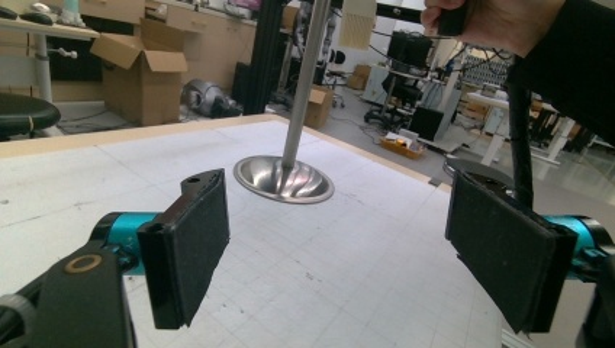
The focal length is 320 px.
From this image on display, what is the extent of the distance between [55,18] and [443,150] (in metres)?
3.168

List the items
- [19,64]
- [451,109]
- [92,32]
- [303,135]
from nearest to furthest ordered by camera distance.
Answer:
[303,135] → [92,32] → [19,64] → [451,109]

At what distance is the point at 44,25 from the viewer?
120.7 cm

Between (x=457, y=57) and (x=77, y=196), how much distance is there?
3789 millimetres

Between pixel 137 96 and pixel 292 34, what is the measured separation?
2136 millimetres

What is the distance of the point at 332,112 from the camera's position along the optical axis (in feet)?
12.560

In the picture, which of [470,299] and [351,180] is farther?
[351,180]

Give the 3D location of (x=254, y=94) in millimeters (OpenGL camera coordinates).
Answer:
(-260, 384, -1535)

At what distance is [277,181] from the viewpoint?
434mm

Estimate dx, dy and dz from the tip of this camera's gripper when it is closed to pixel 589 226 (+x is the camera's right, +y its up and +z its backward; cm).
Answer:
(5.8, -0.5, 3.9)

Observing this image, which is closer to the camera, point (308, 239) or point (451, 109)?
point (308, 239)

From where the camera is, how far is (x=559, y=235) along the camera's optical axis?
0.064 metres

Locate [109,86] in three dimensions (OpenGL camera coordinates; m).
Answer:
(-1.411, 0.622, -2.224)

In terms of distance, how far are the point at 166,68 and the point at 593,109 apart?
7.084ft

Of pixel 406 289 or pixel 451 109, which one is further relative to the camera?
pixel 451 109

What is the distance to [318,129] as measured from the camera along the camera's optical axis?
10.131 ft

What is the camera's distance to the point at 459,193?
0.325ft

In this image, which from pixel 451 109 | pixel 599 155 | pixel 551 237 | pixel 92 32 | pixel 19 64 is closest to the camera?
pixel 551 237

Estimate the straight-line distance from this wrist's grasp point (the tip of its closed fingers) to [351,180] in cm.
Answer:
40.8

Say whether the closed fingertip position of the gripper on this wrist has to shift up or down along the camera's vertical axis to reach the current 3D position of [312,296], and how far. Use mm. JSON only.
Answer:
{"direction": "down", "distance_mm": 97}

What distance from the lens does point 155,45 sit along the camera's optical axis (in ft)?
7.336

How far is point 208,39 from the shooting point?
2.873m

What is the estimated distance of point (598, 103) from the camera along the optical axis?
0.905 ft

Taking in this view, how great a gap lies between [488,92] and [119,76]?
10.983ft

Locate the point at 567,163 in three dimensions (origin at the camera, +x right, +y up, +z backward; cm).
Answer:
(350.0, 14.2, -420.0)

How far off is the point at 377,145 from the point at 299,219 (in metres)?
2.763

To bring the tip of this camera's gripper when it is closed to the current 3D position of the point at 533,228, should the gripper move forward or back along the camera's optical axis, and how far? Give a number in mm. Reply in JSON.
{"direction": "back", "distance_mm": 45}
